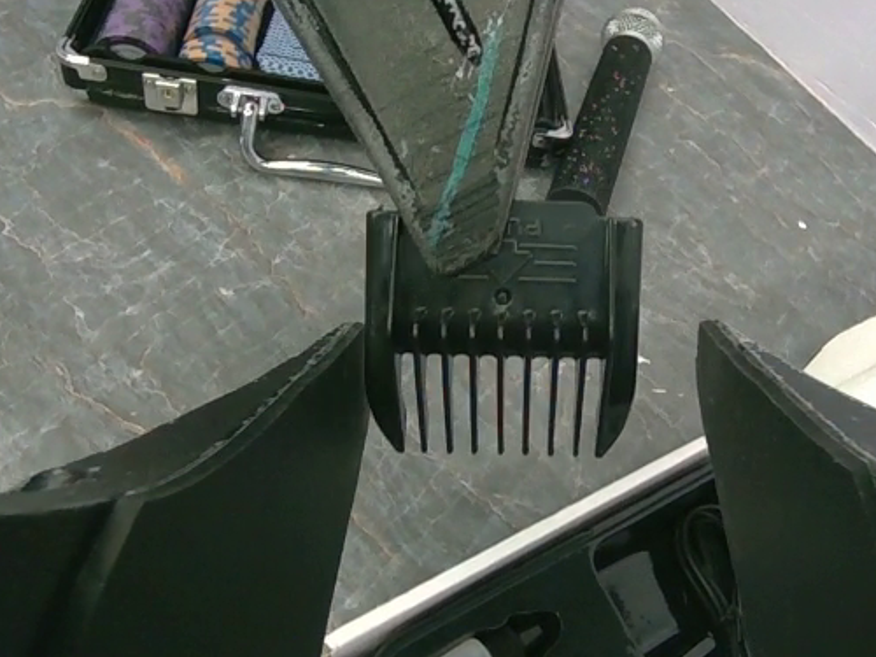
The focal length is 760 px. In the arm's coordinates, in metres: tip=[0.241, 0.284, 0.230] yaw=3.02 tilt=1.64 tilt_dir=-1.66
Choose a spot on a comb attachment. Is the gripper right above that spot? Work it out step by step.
Comb attachment: pixel (536, 309)
Going straight down, the gripper lands at: (535, 336)
Error right in the picture ≈ -0.004 m
Error up in the picture ≈ -0.008 m (measured in the arm's xy plane; from this camera angle, the point appears above the landing spot)
Picture right, in the arm's axes = (cos(yaw), sin(yaw)) = (cos(3.02), sin(3.02)) = (-0.993, 0.121)
Picture up, in the arm's axes = (-sin(yaw), cos(yaw)) = (-0.121, -0.993)
Move = error right · picture right + error up · picture up = -0.004 · (-0.993, 0.121) + (-0.008) · (-0.121, -0.993) = (0.005, 0.007) m
Target = tip + move = (0.241, 0.284) + (0.005, 0.007) = (0.246, 0.291) m
Distance to move = √(0.005² + 0.007²) = 0.009 m
Lined up (within 0.02 m)? 0.009 < 0.02, so yes
